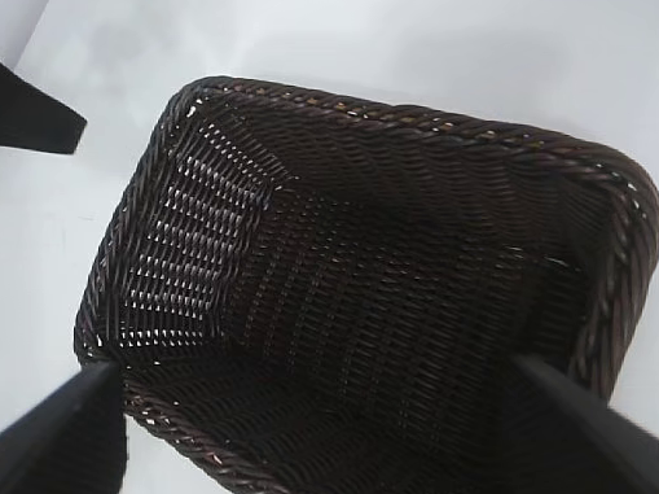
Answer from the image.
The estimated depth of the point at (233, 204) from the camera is 18.0 in.
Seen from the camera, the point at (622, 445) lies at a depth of 3.5 in.
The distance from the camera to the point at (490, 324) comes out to 14.4 in.
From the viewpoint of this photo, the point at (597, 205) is 10.3 in away.
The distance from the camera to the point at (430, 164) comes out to 12.7 in.
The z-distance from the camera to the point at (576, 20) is 16.6 in.
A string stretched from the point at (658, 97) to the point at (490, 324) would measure 6.1 in.
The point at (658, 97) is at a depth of 14.8 in.
